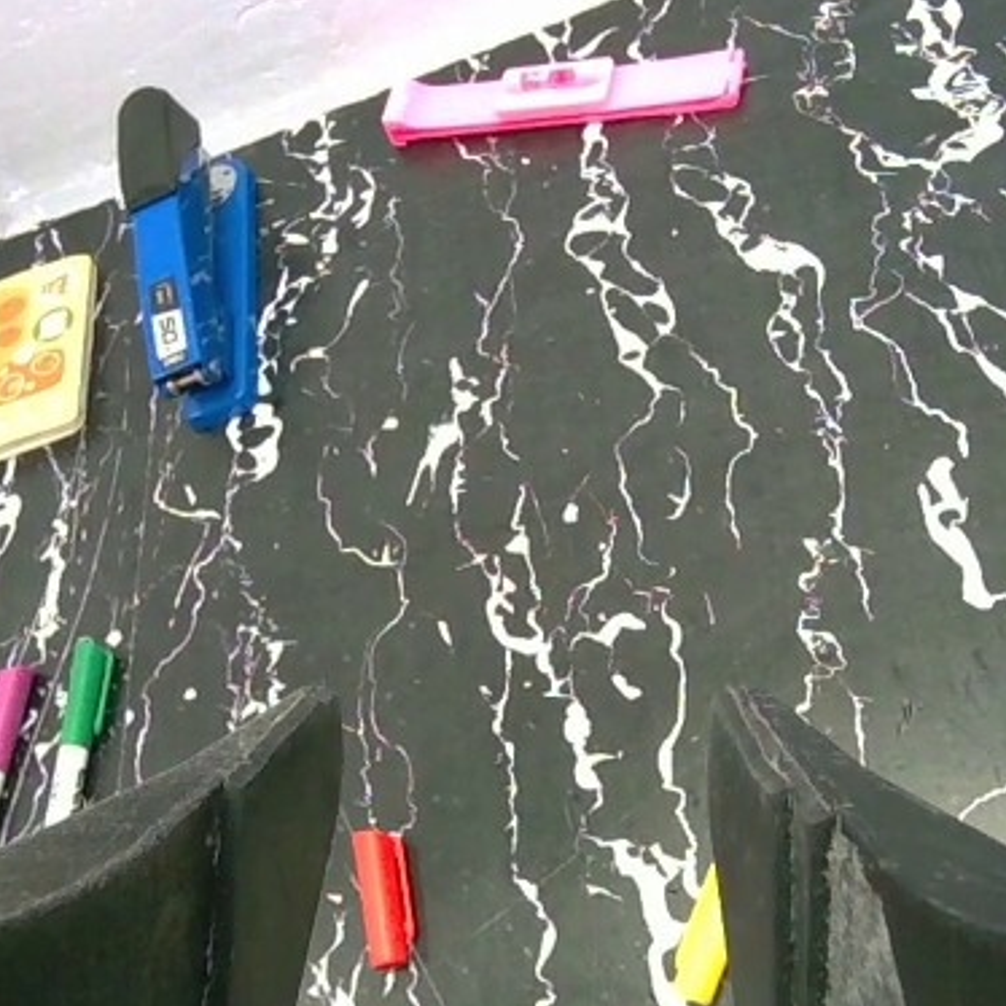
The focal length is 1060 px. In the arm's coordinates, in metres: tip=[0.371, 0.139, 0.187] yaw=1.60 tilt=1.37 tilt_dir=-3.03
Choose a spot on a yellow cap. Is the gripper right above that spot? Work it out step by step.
Yellow cap: at (700, 961)
Spot straight below the gripper: (757, 910)
Offset right in the picture ≈ -0.014 m
Offset up in the picture ≈ -0.014 m
Picture right, in the arm's axes = (cos(yaw), sin(yaw)) = (cos(1.60), sin(1.60)) = (-0.029, 1.000)
Picture up, in the arm's axes = (-sin(yaw), cos(yaw)) = (-1.000, -0.029)
Move = offset right × picture right + offset up × picture up = -0.014 × (-0.029, 1.000) + (-0.014) × (-1.000, -0.029) = (0.014, -0.014) m
Goal = tip + move = (0.371, 0.139) + (0.014, -0.014) = (0.385, 0.125) m
Distance to move = √(0.014² + (-0.014)²) = 0.01980 m
Lined up (within 0.02 m)? 0.01980 < 0.02, so yes
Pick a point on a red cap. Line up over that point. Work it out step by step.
Red cap: at (383, 872)
Spot straight below the gripper: (757, 910)
Offset right in the picture ≈ -0.111 m
Offset up in the picture ≈ 0.016 m
Picture right, in the arm's axes = (cos(yaw), sin(yaw)) = (cos(1.60), sin(1.60)) = (-0.029, 1.000)
Picture up, in the arm's axes = (-sin(yaw), cos(yaw)) = (-1.000, -0.029)
Move = offset right × picture right + offset up × picture up = -0.111 × (-0.029, 1.000) + 0.016 × (-1.000, -0.029) = (-0.013, -0.111) m
Goal = tip + move = (0.371, 0.139) + (-0.013, -0.111) = (0.358, 0.028) m
Distance to move = √((-0.013)² + (-0.111)²) = 0.112 m
Lined up to begin with (within 0.02 m)? 0.112 ≥ 0.02, so no
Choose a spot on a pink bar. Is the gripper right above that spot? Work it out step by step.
Pink bar: at (700, 82)
Spot straight below the gripper: (757, 910)
Offset right in the picture ≈ 0.008 m (measured parallel to the ground, though from here the point appears left of the landing spot)
Offset up in the picture ≈ 0.320 m
Picture right, in the arm's axes = (cos(yaw), sin(yaw)) = (cos(1.60), sin(1.60)) = (-0.029, 1.000)
Picture up, in the arm's axes = (-sin(yaw), cos(yaw)) = (-1.000, -0.029)
Move = offset right × picture right + offset up × picture up = 0.008 × (-0.029, 1.000) + 0.320 × (-1.000, -0.029) = (-0.320, -0.001) m
Goal = tip + move = (0.371, 0.139) + (-0.320, -0.001) = (0.051, 0.138) m
Distance to move = √((-0.320)² + (-0.001)²) = 0.320 m
Lined up (within 0.02 m)? 0.320 ≥ 0.02, so no
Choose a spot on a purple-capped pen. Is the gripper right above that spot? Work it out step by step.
Purple-capped pen: at (6, 692)
Spot straight below the gripper: (757, 910)
Offset right in the picture ≈ -0.276 m
Offset up in the picture ≈ 0.095 m
Picture right, in the arm's axes = (cos(yaw), sin(yaw)) = (cos(1.60), sin(1.60)) = (-0.029, 1.000)
Picture up, in the arm's axes = (-sin(yaw), cos(yaw)) = (-1.000, -0.029)
Move = offset right × picture right + offset up × picture up = -0.276 × (-0.029, 1.000) + 0.095 × (-1.000, -0.029) = (-0.087, -0.279) m
Goal = tip + move = (0.371, 0.139) + (-0.087, -0.279) = (0.284, -0.140) m
Distance to move = √((-0.087)² + (-0.279)²) = 0.292 m
Lined up (within 0.02 m)? 0.292 ≥ 0.02, so no
